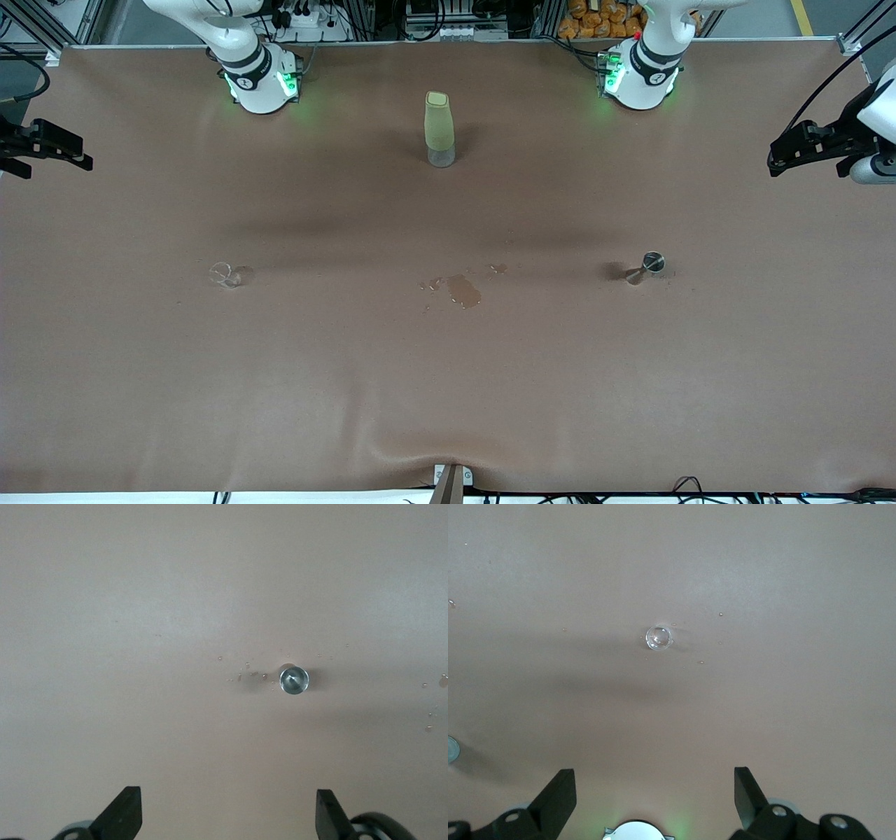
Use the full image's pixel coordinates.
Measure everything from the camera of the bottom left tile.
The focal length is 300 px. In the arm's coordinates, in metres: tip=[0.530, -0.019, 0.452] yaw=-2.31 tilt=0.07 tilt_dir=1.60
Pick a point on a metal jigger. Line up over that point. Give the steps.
Metal jigger: at (293, 679)
Spot straight below the gripper: (253, 691)
Error right in the image ≈ 0.072 m
Error up in the image ≈ 0.034 m
Image right, in the arm's axes = (cos(yaw), sin(yaw)) = (cos(-2.31), sin(-2.31)) = (-0.674, -0.739)
Image up, in the arm's axes = (-sin(yaw), cos(yaw)) = (0.739, -0.674)
Move = error right · image right + error up · image up = 0.072 · (-0.674, -0.739) + 0.034 · (0.739, -0.674) = (-0.023, -0.076) m
Target = tip + move = (0.530, -0.019) + (-0.023, -0.076) = (0.507, -0.095) m
Distance to move = √((-0.023)² + (-0.076)²) = 0.079 m
Lined up before moving (within 0.02 m)? 0.079 ≥ 0.02, so no
